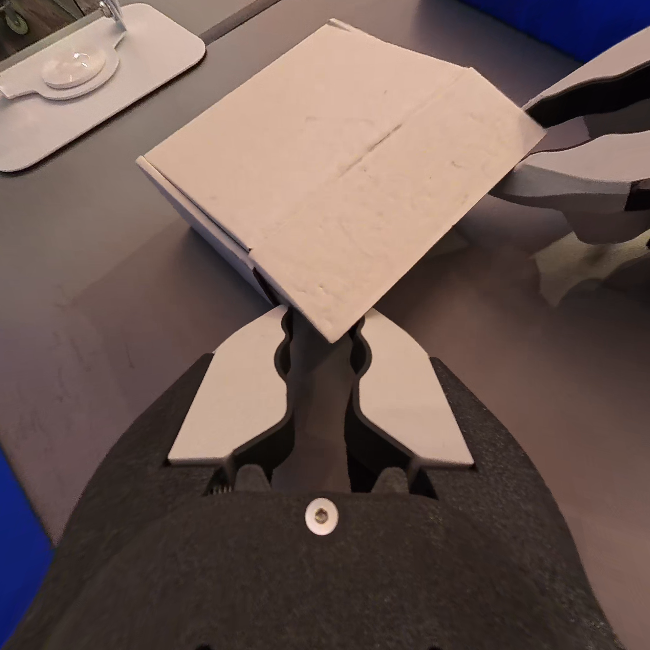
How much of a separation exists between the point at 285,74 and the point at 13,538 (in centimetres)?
27.1

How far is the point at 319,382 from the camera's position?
0.154 metres

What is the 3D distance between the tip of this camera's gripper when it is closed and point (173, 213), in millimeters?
150

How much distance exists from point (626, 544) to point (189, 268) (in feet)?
0.887

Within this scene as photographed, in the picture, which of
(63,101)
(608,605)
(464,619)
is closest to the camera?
(464,619)

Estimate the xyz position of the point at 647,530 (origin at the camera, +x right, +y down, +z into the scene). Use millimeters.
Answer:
(141, 90, 119)

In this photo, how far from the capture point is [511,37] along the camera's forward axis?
236 millimetres

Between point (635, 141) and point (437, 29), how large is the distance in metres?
0.251

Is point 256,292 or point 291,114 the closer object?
point 291,114

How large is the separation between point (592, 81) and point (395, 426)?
17.1 centimetres

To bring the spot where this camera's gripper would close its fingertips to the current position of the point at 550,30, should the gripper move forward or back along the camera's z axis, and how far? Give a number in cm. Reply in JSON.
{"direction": "forward", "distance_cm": 7.5}

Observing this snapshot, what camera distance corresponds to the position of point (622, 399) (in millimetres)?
137

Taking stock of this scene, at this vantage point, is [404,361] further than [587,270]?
No

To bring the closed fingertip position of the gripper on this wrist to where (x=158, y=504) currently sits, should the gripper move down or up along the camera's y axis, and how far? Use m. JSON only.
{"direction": "down", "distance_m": 0.044}

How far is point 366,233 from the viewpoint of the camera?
0.116m

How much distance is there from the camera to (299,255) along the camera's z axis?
0.112 m

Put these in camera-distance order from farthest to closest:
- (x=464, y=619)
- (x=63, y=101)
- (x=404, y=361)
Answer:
(x=63, y=101) > (x=404, y=361) > (x=464, y=619)

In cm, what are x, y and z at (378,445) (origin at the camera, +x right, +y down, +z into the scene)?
(1.3, 3.0, 6.7)

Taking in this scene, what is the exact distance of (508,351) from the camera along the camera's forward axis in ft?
0.492

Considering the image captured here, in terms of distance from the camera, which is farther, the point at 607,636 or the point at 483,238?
the point at 483,238

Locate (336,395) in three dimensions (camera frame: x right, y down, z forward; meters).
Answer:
(0.006, 0.039, 0.151)

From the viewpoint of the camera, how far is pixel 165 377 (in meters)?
0.163

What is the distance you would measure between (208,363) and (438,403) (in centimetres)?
7.2

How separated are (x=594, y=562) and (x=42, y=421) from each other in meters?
0.290

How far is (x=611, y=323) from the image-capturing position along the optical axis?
5.88 inches

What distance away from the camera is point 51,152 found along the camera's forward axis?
0.239 meters

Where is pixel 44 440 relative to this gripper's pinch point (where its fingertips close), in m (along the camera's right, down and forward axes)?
(-0.160, 0.075, 0.013)
